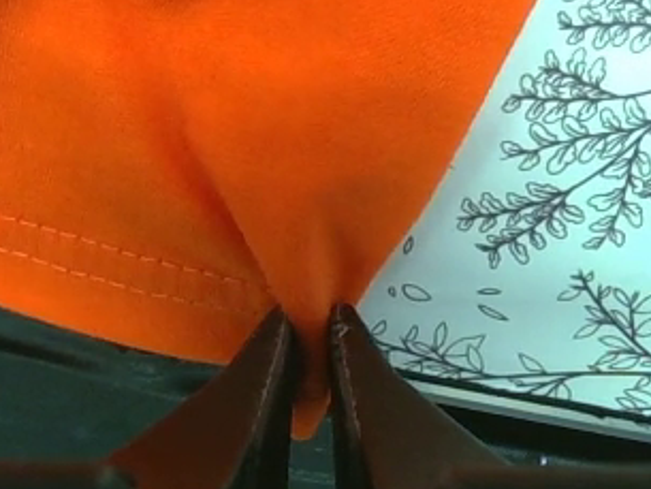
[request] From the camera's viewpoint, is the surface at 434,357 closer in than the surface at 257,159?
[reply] Nope.
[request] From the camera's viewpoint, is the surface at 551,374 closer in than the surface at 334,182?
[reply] Nope.
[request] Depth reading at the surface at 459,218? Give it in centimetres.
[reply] About 14.1 cm.
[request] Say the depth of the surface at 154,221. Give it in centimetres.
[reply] About 14.0 cm.
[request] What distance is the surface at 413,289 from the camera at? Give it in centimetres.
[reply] About 14.8 cm.
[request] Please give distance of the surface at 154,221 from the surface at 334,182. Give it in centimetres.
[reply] About 3.1 cm.
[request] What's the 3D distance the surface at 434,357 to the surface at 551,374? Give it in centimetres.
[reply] About 2.1 cm.
